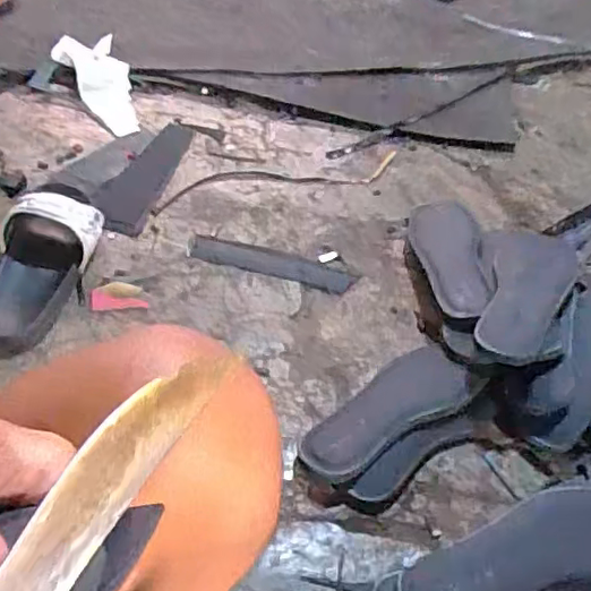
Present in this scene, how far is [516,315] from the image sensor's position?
0.739 meters

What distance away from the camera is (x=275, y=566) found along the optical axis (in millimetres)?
588

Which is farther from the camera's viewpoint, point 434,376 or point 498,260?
point 498,260

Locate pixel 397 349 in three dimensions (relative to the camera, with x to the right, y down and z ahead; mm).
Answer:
(125, 65, 796)

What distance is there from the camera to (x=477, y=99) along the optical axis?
3.947 ft

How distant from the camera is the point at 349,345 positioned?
792 mm

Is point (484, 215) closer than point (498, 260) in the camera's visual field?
No

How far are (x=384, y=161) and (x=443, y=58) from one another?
0.349 metres

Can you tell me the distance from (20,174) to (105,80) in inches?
9.64

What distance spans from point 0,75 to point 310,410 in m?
0.785

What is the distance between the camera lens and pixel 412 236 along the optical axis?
93.2 centimetres

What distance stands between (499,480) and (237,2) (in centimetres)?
101.9

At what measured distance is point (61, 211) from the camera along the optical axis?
787 millimetres

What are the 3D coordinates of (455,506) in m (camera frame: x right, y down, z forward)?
(0.158, 0.208, 0.652)

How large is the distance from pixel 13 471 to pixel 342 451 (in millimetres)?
451

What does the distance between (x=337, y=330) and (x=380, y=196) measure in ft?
0.957

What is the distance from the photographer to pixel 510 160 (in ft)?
3.608

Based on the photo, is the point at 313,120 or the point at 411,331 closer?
the point at 411,331

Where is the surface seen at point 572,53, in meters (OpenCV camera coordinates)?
(0.553, -0.484, 1.281)

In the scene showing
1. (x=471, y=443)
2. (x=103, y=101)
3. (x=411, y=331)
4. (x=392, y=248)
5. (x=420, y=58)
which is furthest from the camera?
(x=420, y=58)

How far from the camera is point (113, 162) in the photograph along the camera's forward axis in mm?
958

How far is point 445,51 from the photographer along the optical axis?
1275 mm

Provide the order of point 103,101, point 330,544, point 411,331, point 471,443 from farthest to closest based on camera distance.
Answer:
point 103,101, point 411,331, point 471,443, point 330,544
